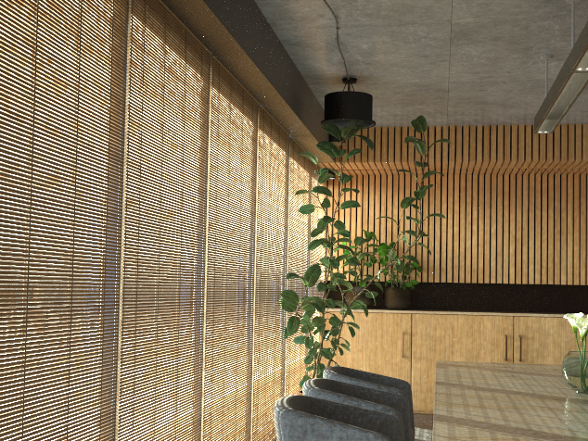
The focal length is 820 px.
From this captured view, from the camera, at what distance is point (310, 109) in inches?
321

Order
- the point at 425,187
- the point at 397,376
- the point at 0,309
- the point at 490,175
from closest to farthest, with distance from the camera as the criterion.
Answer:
the point at 0,309 → the point at 425,187 → the point at 397,376 → the point at 490,175

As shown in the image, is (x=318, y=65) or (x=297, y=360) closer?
(x=318, y=65)

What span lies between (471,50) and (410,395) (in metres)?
2.83

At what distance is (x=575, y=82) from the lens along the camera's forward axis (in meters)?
5.35

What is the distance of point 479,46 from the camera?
262 inches

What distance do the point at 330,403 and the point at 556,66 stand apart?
13.5ft

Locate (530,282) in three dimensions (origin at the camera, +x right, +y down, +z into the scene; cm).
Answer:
(306, 80, 1061)

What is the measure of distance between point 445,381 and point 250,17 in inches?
109

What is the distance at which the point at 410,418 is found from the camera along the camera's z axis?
6204 millimetres

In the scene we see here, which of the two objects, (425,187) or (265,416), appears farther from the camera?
(425,187)

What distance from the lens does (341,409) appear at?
4.52 meters

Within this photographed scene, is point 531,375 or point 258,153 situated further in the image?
point 258,153

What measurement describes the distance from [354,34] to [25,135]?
12.6 ft

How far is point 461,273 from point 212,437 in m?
5.92

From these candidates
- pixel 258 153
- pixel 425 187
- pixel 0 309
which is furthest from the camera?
pixel 425 187

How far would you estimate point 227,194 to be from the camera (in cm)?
596

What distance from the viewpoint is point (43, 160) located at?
3200 millimetres

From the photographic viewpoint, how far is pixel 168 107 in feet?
15.3

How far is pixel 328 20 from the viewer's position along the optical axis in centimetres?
611

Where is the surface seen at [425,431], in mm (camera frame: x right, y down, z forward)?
(1424, 2289, 8848)

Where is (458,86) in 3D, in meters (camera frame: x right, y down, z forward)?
(1.59, -1.29, 7.96)

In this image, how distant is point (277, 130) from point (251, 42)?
2.19 metres
